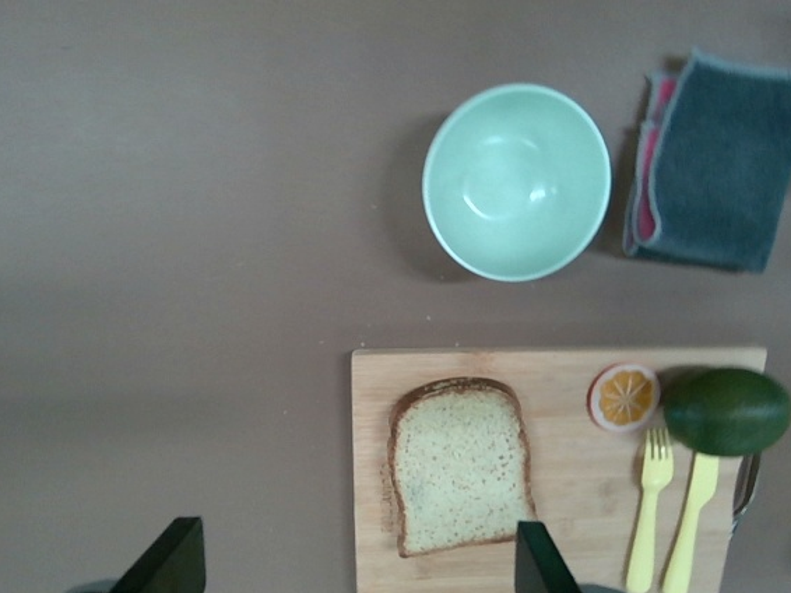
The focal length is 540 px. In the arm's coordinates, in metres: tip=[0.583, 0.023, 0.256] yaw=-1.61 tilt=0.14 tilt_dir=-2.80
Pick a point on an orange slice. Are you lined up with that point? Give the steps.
Orange slice: at (623, 395)
Where the gripper would land: (364, 332)
Offset right in the picture ≈ 0.202 m
Offset up in the picture ≈ -0.050 m
Picture right, in the arm's axes = (cos(yaw), sin(yaw)) = (cos(-1.61), sin(-1.61)) = (-0.039, -0.999)
Picture up, in the arm's axes = (-sin(yaw), cos(yaw)) = (0.999, -0.039)
Move = offset right × picture right + offset up × picture up = 0.202 × (-0.039, -0.999) + (-0.050) × (0.999, -0.039) = (-0.058, -0.200) m
Goal = tip + move = (0.583, 0.023) + (-0.058, -0.200) = (0.525, -0.177) m
Length of the move = √((-0.058)² + (-0.200)²) = 0.208 m
Lined up (within 0.02 m)? 0.208 ≥ 0.02, so no
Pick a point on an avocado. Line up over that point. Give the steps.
Avocado: at (726, 411)
Where the gripper would land: (364, 332)
Offset right in the picture ≈ 0.250 m
Offset up in the picture ≈ -0.045 m
Picture right, in the arm's axes = (cos(yaw), sin(yaw)) = (cos(-1.61), sin(-1.61)) = (-0.039, -0.999)
Picture up, in the arm's axes = (-sin(yaw), cos(yaw)) = (0.999, -0.039)
Move = offset right × picture right + offset up × picture up = 0.250 × (-0.039, -0.999) + (-0.045) × (0.999, -0.039) = (-0.055, -0.248) m
Goal = tip + move = (0.583, 0.023) + (-0.055, -0.248) = (0.528, -0.225) m
Length of the move = √((-0.055)² + (-0.248)²) = 0.254 m
Lined up before moving (within 0.02 m)? 0.254 ≥ 0.02, so no
